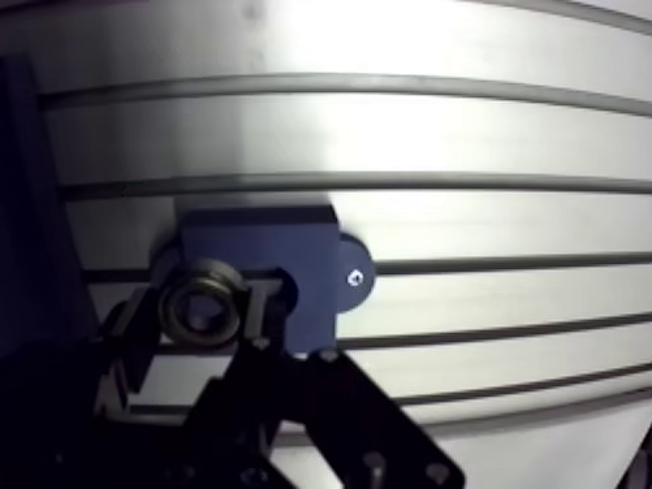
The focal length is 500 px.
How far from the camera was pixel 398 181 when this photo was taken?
0.26 metres

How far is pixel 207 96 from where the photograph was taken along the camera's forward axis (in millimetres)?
227

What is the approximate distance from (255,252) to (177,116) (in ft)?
0.25

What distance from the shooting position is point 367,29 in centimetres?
22.2

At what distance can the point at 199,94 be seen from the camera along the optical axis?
0.749 feet

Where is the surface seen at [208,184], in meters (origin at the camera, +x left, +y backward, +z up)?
(0.059, -0.249, 0.031)

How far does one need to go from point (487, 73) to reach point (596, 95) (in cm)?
7.7

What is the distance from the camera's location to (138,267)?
0.26 meters

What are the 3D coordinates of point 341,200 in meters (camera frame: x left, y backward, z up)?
(-0.008, -0.256, 0.022)

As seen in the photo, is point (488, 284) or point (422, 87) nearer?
point (422, 87)

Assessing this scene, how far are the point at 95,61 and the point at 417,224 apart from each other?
186 millimetres

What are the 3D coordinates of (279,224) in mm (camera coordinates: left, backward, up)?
(22, -232, 9)

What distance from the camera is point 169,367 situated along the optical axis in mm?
288

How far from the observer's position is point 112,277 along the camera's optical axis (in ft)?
0.87

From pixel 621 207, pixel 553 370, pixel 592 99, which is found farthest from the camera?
pixel 553 370

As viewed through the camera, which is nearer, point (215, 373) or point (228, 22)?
point (228, 22)

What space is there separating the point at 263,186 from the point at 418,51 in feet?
0.34

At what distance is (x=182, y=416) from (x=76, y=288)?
11.8 centimetres

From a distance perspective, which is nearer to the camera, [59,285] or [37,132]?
[37,132]

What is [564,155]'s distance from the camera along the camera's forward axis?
0.846 feet

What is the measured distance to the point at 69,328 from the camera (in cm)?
26.2

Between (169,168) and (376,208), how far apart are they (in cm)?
10.8

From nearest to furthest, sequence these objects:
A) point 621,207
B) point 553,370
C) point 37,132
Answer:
point 37,132 → point 621,207 → point 553,370
